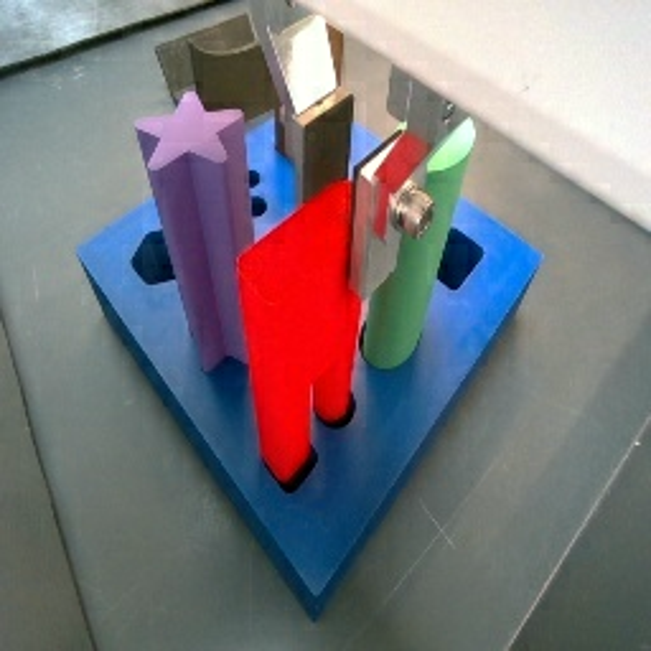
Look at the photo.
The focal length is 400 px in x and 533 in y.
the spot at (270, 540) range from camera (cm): 19.0
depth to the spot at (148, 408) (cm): 26.6
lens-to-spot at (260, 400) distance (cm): 16.8
